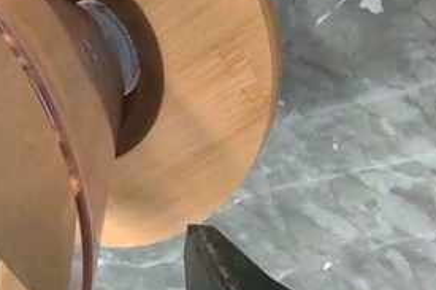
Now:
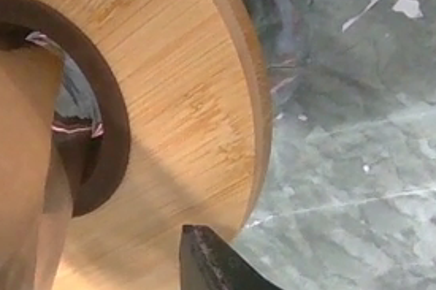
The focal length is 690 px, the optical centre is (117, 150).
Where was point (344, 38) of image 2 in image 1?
[318, 31]
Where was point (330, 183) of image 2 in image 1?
[303, 161]
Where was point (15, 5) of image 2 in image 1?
out of view
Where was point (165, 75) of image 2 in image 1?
[199, 29]
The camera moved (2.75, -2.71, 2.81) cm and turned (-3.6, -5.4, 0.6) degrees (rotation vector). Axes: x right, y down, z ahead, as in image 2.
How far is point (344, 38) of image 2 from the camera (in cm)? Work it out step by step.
In image 1: (318, 31)
Lens distortion: small
Corrected for the turn = (318, 31) rotated by (3.6, 5.4, -0.6) degrees = (392, -22)
Parallax in y = -22 - 38 = -60 px
Pixels from centre = -22 - 150 = -172 px
Depth = (focal length × move down - pixels from centre × move ahead) / parallax = (690 × (-2.71) - (-172) × 2.81) / (-60) = (-1869.9 - (-483.32)) / (-60) = -1386.58 / (-60) = 23.1 cm
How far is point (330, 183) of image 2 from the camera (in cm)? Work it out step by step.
In image 1: (303, 161)
Lens distortion: small
Corrected for the turn = (303, 161) rotated by (3.6, 5.4, -0.6) degrees = (375, 115)
Parallax in y = 115 - 183 = -68 px
Pixels from centre = 115 - 150 = -35 px
Depth = (focal length × move down - pixels from centre × move ahead) / parallax = (690 × (-2.71) - (-35) × 2.81) / (-68) = (-1869.9 - (-98.35)) / (-68) = -1771.55 / (-68) = 26.1 cm
